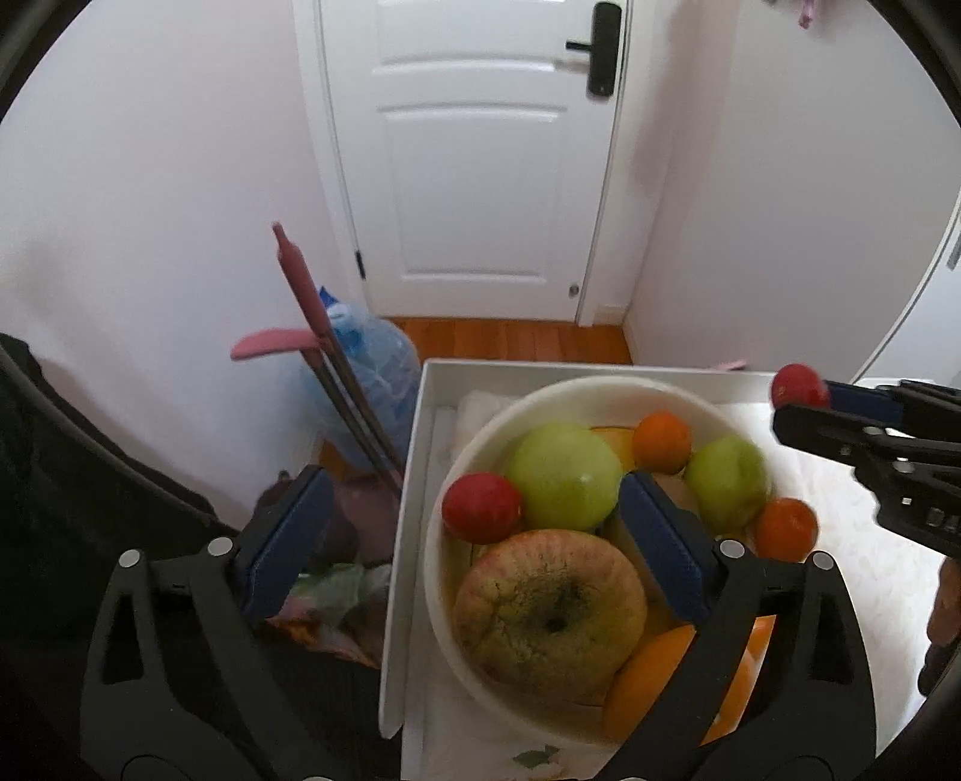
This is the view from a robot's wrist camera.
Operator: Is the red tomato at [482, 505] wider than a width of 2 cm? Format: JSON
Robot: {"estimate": true}
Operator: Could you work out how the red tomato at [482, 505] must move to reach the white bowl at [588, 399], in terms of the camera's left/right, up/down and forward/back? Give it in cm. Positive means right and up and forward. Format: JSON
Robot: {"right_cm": 6.0, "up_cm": 3.5, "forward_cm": 6.5}
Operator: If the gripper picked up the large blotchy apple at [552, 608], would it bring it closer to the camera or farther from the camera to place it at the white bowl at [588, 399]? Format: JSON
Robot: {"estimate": "farther"}
